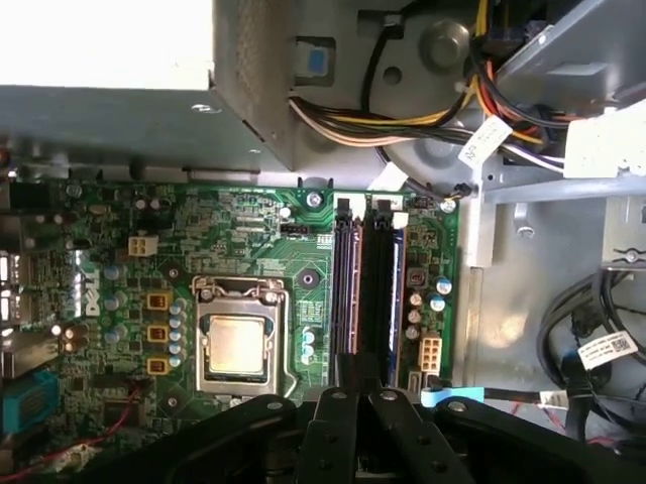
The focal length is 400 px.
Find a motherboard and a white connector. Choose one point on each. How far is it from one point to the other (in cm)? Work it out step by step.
Motherboard: pixel (203, 297), depth: about 22.0 cm
White connector: pixel (139, 246), depth: about 20.9 cm
Difference across the image: about 4.2 cm
Depth difference = 22.0 - 20.9 = 1.1 cm
Total distance = sqrt(difference across the image^2 + depth difference^2) = sqrt(4.2^2 + 1.1^2) = 4.3 cm
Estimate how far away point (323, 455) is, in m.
0.082
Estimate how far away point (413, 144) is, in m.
0.223
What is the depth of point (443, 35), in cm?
21.8
